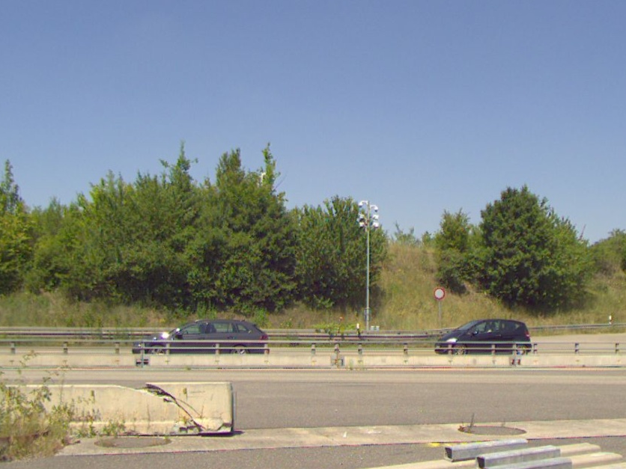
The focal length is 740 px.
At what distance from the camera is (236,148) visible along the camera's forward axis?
49.3 m

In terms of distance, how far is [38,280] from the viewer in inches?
1758

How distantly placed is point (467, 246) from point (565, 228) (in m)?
7.86

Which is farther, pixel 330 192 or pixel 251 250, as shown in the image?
pixel 330 192

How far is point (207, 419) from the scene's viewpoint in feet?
25.2

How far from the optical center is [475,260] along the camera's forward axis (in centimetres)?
5792

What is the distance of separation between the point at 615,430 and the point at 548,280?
51.5 m

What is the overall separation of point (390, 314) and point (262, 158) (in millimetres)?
19937

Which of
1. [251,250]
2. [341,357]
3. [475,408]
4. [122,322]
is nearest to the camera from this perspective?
[475,408]

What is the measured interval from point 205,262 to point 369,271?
1102 centimetres

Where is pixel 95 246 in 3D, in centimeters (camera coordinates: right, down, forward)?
(-1272, 68, 4319)

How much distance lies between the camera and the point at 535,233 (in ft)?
189

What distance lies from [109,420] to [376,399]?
180 inches

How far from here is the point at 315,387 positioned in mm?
13257

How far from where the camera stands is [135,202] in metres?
44.9

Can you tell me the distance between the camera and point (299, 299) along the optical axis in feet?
151

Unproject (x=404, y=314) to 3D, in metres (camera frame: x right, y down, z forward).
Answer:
(5.69, 4.81, 45.60)

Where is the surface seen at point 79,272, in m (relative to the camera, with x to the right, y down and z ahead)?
(-13.92, 2.20, 43.88)

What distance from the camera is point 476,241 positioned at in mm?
59208

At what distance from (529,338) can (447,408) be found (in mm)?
15621

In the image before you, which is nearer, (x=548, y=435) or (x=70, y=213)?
(x=548, y=435)

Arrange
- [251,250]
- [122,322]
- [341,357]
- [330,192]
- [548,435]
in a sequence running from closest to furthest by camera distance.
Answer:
[548,435], [341,357], [122,322], [251,250], [330,192]

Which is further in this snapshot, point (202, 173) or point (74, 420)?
point (202, 173)
